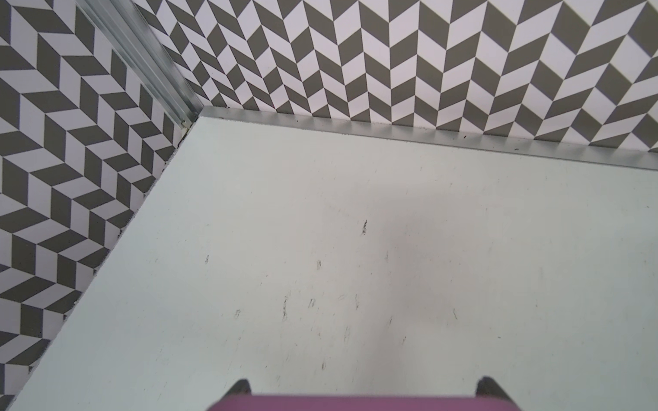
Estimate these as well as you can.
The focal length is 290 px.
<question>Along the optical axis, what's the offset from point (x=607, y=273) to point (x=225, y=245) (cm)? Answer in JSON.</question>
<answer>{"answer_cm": 8.0}</answer>
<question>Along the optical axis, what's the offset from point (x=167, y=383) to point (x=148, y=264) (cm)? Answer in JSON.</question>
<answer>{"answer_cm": 6.0}</answer>
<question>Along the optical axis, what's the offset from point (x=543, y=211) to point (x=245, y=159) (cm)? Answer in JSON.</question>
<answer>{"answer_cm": 9.7}</answer>
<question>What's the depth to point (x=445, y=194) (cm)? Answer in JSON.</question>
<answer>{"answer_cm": 26.9}</answer>
